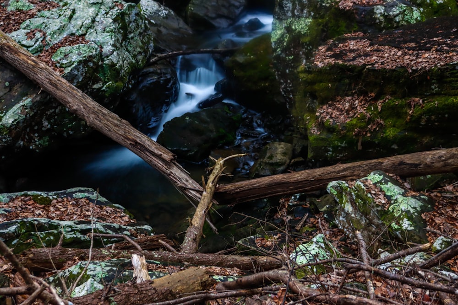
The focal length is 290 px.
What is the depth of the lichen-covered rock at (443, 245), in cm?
412.5
